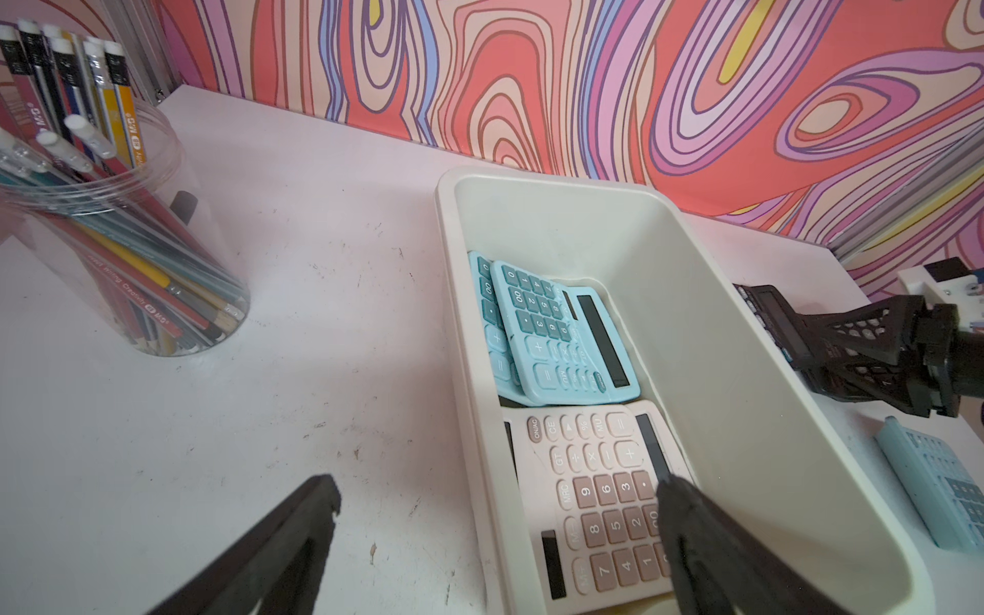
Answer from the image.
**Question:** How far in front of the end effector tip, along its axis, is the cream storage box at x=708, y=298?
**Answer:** About 17.9 cm.

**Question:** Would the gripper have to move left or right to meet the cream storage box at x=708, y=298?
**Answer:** Right.

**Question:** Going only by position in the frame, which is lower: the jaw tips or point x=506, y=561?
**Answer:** Point x=506, y=561.

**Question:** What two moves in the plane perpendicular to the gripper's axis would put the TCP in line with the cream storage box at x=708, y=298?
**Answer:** Right 16.8 cm and down 3.1 cm.

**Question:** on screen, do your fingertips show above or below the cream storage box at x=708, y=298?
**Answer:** Below.

